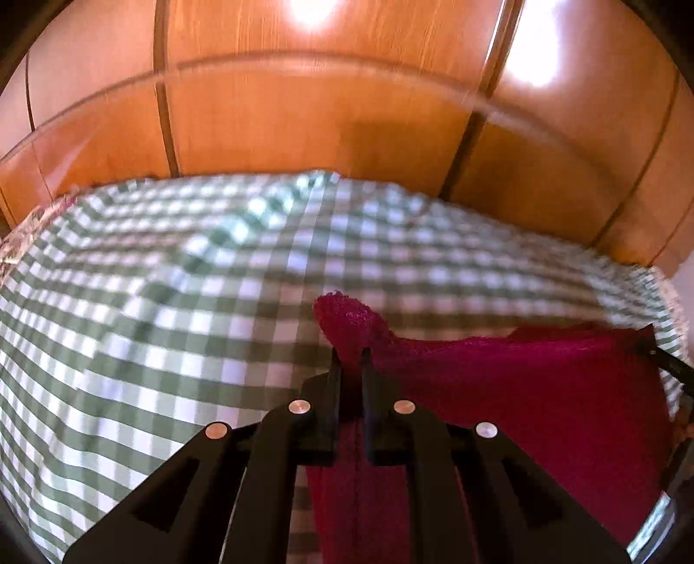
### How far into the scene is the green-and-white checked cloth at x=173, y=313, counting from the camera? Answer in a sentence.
From the lens, the green-and-white checked cloth at x=173, y=313 is about 6.2 in away.

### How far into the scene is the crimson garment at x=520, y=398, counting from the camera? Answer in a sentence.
From the lens, the crimson garment at x=520, y=398 is about 5.7 in away.

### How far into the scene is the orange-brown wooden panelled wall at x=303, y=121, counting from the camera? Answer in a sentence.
From the lens, the orange-brown wooden panelled wall at x=303, y=121 is about 10.4 in away.

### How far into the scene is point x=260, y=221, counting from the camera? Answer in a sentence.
From the lens, point x=260, y=221 is about 8.7 in away.

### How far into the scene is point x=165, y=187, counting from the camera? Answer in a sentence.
From the lens, point x=165, y=187 is about 10.2 in away.

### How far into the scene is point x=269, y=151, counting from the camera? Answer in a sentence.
From the lens, point x=269, y=151 is about 11.5 in away.

